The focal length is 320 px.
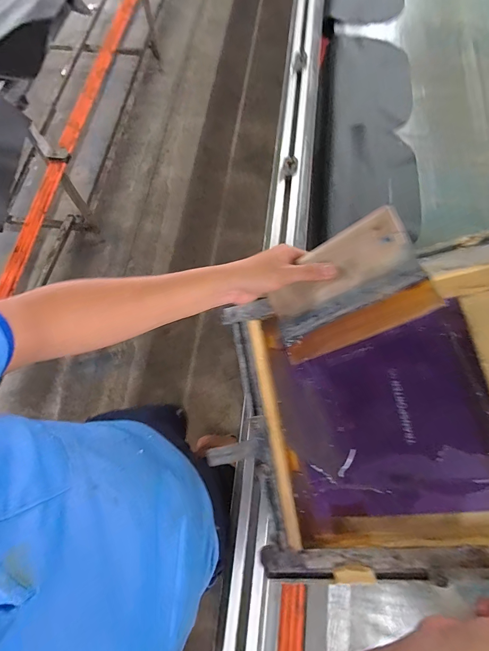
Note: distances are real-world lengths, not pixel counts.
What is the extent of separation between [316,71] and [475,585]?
45.87 inches

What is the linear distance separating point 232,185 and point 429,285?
1.54 m

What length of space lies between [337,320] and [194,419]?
1.06 meters

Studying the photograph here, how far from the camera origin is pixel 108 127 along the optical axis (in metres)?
1.82

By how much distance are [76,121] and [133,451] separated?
1.35m

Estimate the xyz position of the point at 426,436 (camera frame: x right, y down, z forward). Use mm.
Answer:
(236, 144, 417)

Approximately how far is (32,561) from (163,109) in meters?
2.25

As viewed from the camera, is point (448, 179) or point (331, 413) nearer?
point (331, 413)

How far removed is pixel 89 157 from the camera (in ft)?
5.86

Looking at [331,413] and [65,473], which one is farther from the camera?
[331,413]

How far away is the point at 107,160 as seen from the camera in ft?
5.42

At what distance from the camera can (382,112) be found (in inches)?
34.06

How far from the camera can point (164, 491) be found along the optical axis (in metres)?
0.35

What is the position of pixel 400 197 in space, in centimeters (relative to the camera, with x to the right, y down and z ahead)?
(39.8, -32.7, 82.2)

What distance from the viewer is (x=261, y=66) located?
6.431 ft

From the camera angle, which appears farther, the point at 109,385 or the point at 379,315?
the point at 109,385

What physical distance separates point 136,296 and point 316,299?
220 mm

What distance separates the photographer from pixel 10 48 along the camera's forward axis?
90.9 centimetres

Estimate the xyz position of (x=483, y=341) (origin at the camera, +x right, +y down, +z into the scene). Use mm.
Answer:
(305, 21, 411)

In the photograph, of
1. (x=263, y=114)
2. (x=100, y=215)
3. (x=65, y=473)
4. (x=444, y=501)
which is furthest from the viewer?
(x=263, y=114)

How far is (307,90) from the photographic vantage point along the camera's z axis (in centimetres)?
87.9

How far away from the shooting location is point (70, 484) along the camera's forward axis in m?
0.28

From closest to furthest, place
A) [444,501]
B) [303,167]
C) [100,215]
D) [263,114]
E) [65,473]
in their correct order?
[65,473]
[444,501]
[303,167]
[100,215]
[263,114]
